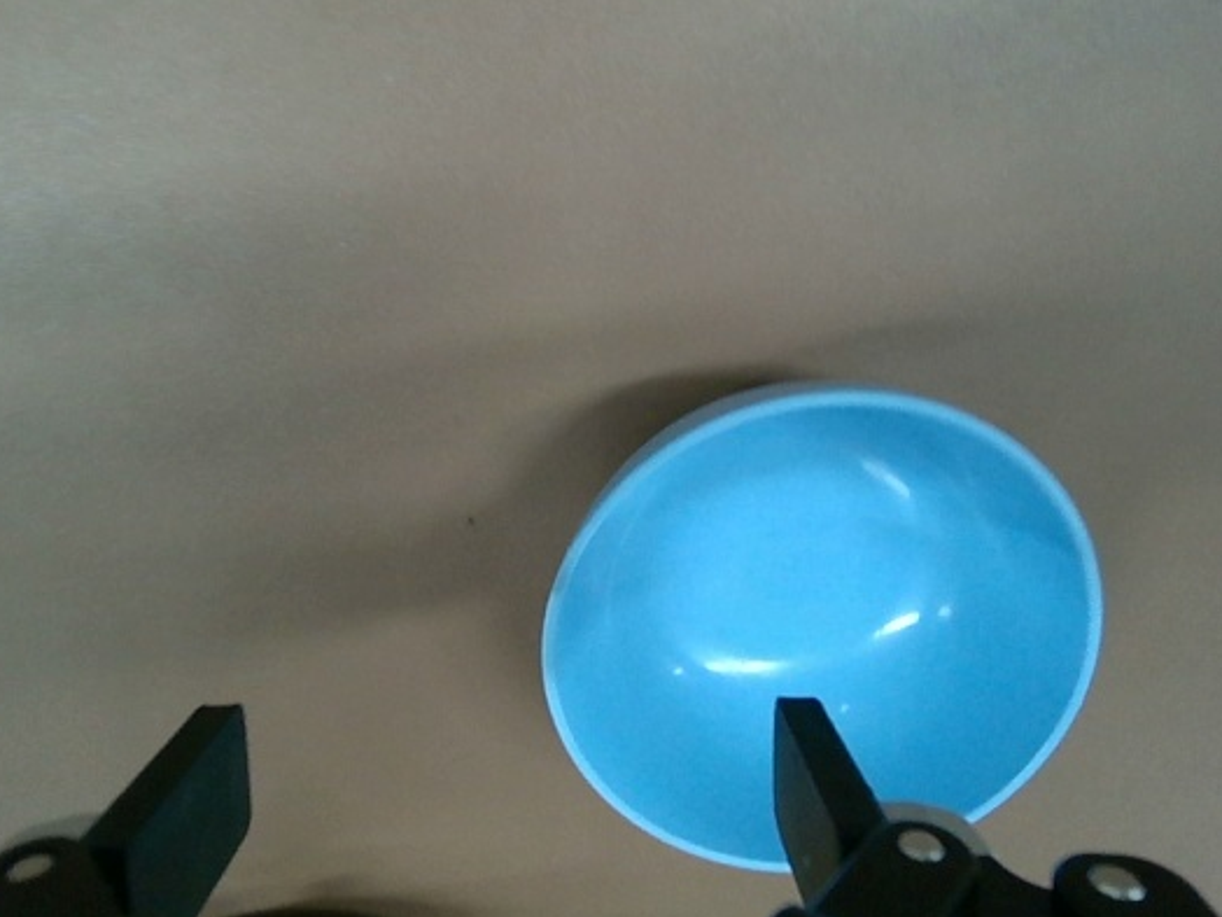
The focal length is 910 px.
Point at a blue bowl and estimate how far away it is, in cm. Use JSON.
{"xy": [861, 549], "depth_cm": 25.6}
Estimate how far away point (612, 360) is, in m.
0.250
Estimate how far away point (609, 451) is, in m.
0.258
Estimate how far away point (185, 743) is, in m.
0.134
